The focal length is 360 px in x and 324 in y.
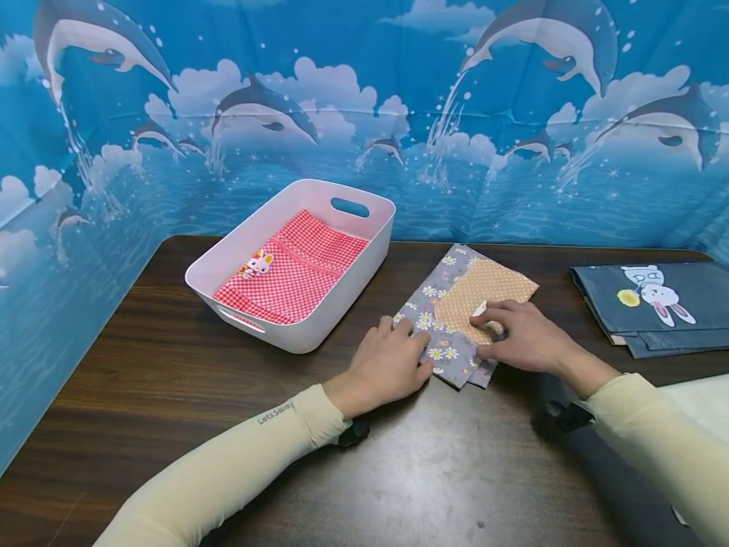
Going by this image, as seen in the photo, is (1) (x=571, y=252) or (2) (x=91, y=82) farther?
(1) (x=571, y=252)

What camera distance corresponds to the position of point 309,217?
681mm

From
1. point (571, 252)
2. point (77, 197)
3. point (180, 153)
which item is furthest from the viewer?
point (571, 252)

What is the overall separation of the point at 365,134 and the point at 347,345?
35.9 centimetres

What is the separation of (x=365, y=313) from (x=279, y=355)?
147 millimetres

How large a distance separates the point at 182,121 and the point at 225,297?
0.298m

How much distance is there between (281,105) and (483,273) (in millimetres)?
425

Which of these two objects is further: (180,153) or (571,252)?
(571,252)

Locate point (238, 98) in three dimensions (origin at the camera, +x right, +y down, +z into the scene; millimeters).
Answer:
(-180, -277, 511)

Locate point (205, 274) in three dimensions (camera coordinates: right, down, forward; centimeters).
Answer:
(-23.1, 0.2, 52.3)

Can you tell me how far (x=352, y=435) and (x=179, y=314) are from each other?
1.222ft

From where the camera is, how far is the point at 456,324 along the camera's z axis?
1.799 ft

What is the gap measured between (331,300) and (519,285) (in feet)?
1.023

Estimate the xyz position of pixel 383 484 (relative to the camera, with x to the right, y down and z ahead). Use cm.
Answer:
(2.1, 26.4, 41.1)

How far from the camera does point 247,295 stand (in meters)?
0.572

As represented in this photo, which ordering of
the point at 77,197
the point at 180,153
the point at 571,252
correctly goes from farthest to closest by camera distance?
1. the point at 571,252
2. the point at 180,153
3. the point at 77,197

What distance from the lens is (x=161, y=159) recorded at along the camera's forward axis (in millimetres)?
598

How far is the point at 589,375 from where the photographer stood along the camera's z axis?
365 mm

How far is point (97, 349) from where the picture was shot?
1.814 feet

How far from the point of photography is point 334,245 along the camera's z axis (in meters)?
0.677

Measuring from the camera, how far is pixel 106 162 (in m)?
0.535

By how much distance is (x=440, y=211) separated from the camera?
671mm
